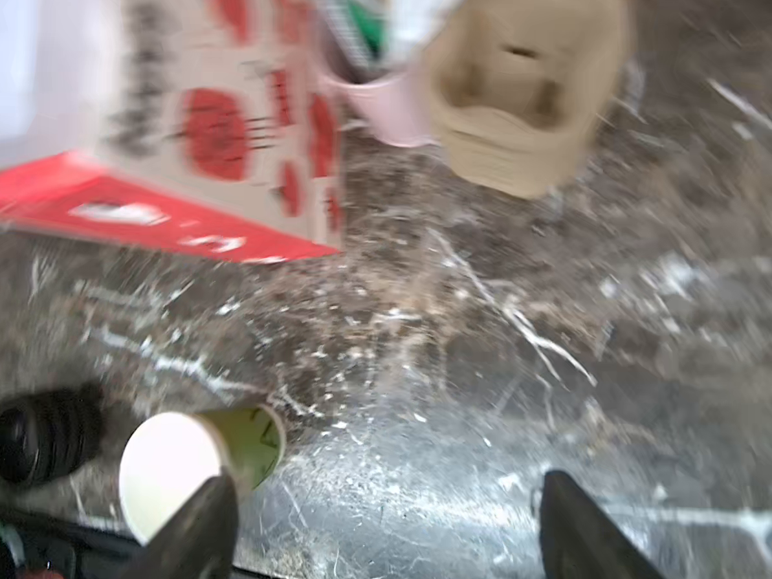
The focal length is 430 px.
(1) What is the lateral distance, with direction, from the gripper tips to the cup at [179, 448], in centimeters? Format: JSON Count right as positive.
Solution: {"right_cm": -14.9}
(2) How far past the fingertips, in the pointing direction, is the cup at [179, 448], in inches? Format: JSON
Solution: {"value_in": 6.0}
